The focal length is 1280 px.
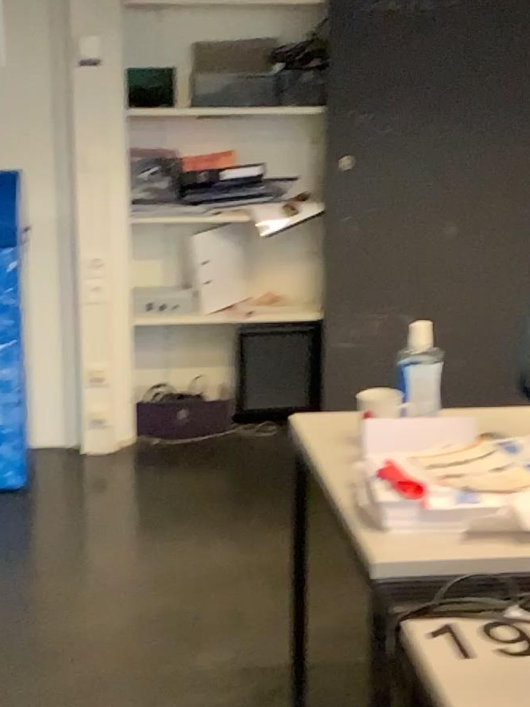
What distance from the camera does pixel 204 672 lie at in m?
3.11

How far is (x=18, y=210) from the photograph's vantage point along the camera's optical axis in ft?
14.7

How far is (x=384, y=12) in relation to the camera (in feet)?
15.3

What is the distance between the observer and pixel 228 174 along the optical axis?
4818 millimetres

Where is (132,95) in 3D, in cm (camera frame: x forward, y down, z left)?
(484, -98, 50)

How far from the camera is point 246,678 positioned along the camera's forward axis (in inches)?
121

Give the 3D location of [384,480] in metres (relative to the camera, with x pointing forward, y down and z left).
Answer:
(2.13, 0.21, -0.20)

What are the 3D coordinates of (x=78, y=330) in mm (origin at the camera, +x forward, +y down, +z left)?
(4667, -85, 683)

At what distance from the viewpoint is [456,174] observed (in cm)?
485

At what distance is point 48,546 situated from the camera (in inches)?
153

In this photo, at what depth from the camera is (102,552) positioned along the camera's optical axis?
152 inches

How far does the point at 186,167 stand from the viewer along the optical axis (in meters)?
4.81
